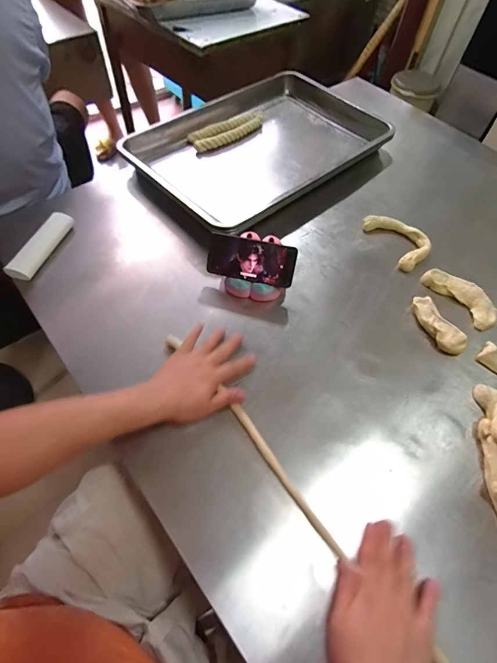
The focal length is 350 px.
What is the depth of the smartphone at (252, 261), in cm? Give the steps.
Edges: (208, 252), (295, 268)
Actual size across the line of sight ≈ 15.8 cm
Apparent size = √((295 - 208)² + (268 - 252)²) = 88 px
Depth = focal length · actual size / apparent size = 350 · 15.8 / 88 = 62.8 cm
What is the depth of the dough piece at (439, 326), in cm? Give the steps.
Edges: (412, 300), (462, 352)
Actual size across the line of sight ≈ 12.8 cm
Apparent size = √((462 - 412)² + (352 - 300)²) = 72 px
Depth = focal length · actual size / apparent size = 350 · 12.8 / 72 = 62.2 cm
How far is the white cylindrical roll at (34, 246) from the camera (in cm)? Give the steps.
Edges: (69, 216), (13, 279)
Actual size across the line of sight ≈ 16.3 cm
Apparent size = √((69 - 13)² + (279 - 216)²) = 84 px
Depth = focal length · actual size / apparent size = 350 · 16.3 / 84 = 67.9 cm
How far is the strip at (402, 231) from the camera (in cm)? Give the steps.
Edges: (366, 216), (414, 268)
Actual size across the line of sight ≈ 14.7 cm
Apparent size = √((414 - 366)² + (268 - 216)²) = 71 px
Depth = focal length · actual size / apparent size = 350 · 14.7 / 71 = 72.5 cm
